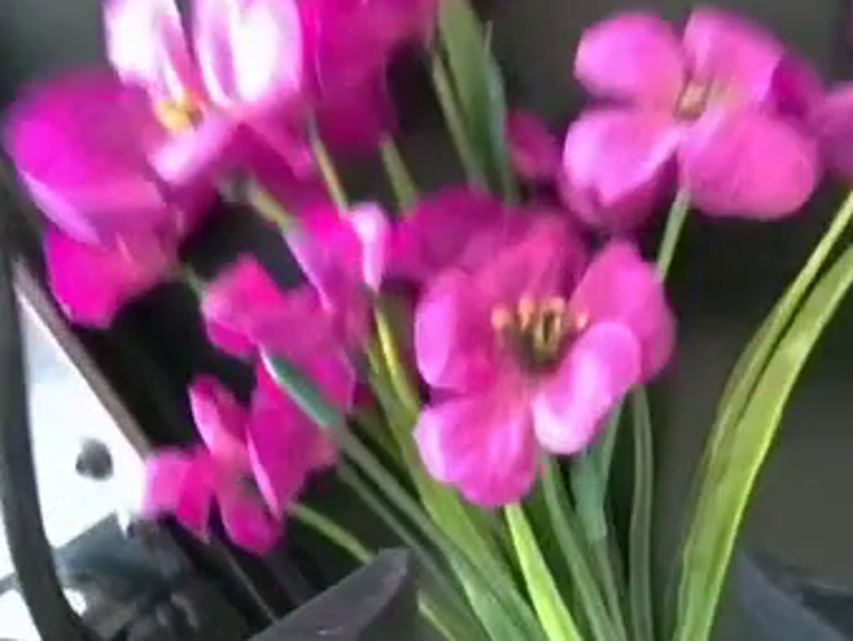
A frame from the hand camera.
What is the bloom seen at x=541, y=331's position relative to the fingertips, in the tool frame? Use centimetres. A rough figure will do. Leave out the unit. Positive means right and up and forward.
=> -1, +3, +1
